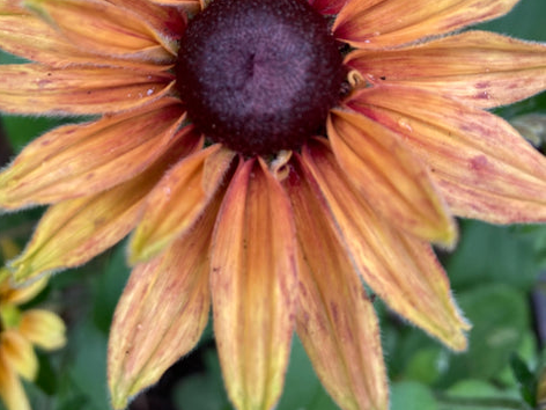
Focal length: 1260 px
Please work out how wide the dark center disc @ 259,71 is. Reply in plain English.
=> That'd be about 20 millimetres.
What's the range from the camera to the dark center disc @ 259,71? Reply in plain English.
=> 148 millimetres.
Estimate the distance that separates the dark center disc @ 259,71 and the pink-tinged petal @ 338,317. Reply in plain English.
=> I get 30 millimetres.
